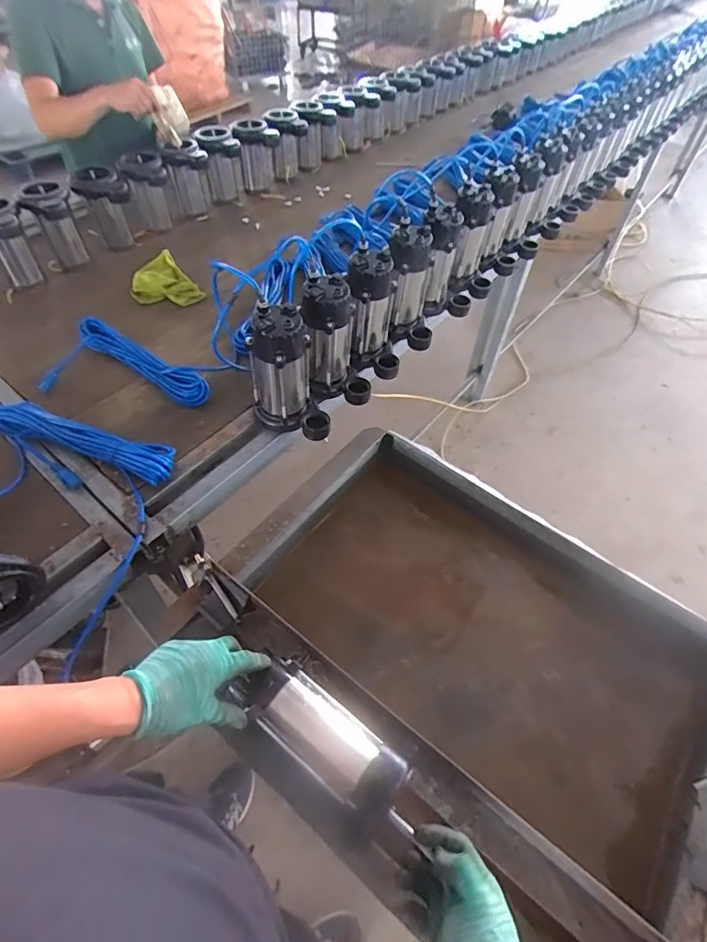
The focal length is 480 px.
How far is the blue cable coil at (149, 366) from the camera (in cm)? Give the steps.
Endpoints: (80, 321), (208, 400)
Real size: about 33.0 cm
Size in pixels = sqrt((208 - 80)^2 + (400 - 321)^2) = 150 px
Distance = focal length * real size / size in pixels = 480 * 33.0 / 150 = 105.6 cm
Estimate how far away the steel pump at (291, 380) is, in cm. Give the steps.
Endpoints: (275, 304), (309, 439)
Real size: about 25.8 cm
Size in pixels = sqrt((309 - 275)^2 + (439 - 304)^2) = 139 px
Distance = focal length * real size / size in pixels = 480 * 25.8 / 139 = 89.1 cm
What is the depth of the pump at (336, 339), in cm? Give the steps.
Endpoints: (330, 275), (346, 399)
Real size: about 25.2 cm
Size in pixels = sqrt((346 - 330)^2 + (399 - 275)^2) = 125 px
Distance = focal length * real size / size in pixels = 480 * 25.2 / 125 = 96.8 cm
